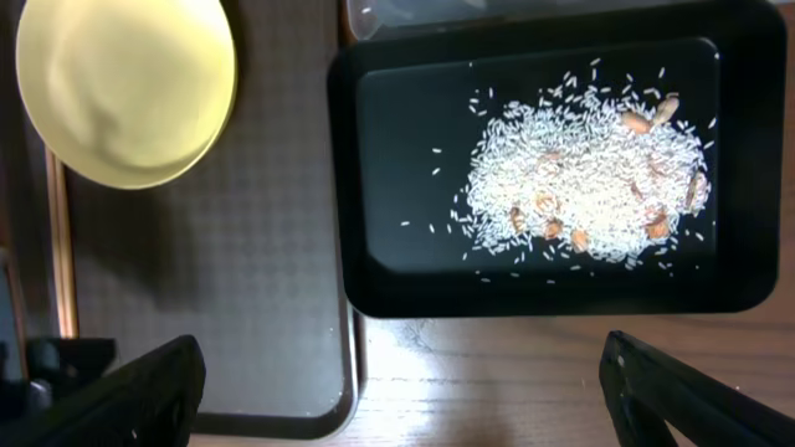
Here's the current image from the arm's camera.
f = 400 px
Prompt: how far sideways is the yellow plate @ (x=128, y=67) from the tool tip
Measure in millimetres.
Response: Left 214 mm

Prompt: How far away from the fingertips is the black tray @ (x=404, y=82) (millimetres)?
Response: 243 mm

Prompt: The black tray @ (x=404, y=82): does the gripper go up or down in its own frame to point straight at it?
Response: Up

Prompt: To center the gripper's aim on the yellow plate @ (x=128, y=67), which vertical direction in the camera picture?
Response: Up

